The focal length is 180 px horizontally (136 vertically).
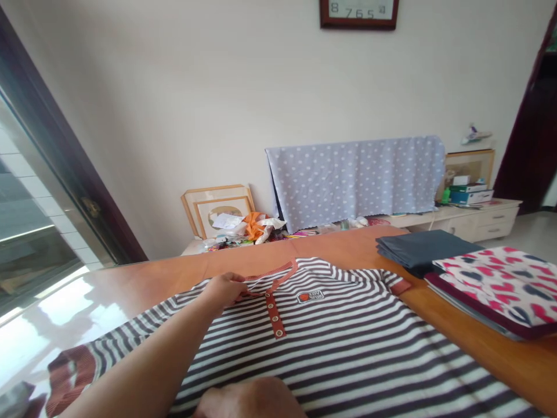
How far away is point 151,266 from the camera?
66.8 cm

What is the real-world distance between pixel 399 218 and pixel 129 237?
6.355 feet

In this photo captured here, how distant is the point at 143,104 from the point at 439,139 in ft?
6.313

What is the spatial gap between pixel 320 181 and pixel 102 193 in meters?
1.296

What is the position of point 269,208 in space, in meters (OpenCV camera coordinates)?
(-0.070, -0.002, 1.427)

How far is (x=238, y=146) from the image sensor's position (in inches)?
51.88

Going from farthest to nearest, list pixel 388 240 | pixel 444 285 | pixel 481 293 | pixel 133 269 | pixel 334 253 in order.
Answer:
pixel 133 269 > pixel 334 253 > pixel 388 240 > pixel 444 285 > pixel 481 293

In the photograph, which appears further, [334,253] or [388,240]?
[334,253]

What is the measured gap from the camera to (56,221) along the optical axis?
1172mm

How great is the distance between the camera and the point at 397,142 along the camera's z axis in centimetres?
126.8

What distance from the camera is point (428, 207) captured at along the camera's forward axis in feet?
4.893

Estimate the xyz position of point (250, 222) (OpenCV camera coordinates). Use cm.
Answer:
(-18.9, 12.0, 126.1)

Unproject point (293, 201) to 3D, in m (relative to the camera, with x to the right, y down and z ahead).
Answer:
(0.103, -0.061, 1.225)

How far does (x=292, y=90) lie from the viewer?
4.337 ft

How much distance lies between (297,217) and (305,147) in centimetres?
58.7

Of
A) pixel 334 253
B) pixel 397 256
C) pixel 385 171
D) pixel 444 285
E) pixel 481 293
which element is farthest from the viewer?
pixel 385 171

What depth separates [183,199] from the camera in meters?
1.368

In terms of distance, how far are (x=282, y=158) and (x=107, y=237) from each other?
3.911ft

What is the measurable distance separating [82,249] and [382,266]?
1.734 meters

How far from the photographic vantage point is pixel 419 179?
55.66 inches

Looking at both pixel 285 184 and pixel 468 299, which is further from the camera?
pixel 285 184

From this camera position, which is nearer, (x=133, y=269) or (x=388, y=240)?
(x=388, y=240)

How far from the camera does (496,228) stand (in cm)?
168.2
